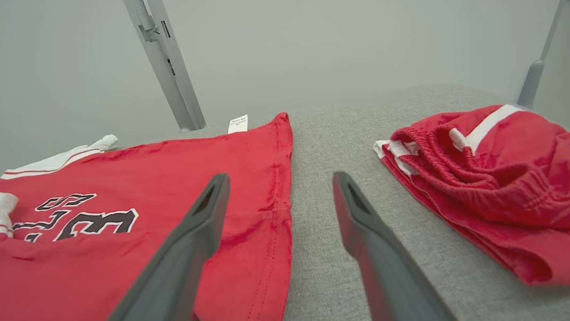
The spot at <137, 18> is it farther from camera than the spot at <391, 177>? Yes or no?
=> yes
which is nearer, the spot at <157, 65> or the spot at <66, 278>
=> the spot at <66, 278>
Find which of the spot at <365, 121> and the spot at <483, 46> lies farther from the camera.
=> the spot at <483, 46>
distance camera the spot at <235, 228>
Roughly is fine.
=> 0.19 m
